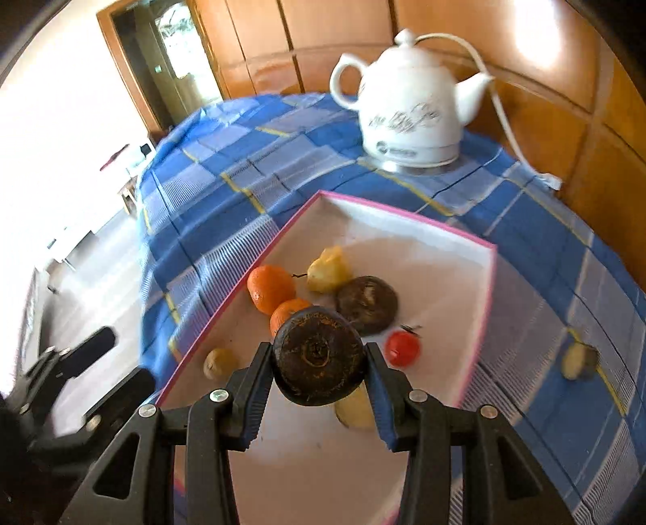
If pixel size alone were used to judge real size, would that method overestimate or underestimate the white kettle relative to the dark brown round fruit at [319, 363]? underestimate
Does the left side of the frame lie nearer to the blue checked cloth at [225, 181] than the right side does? yes
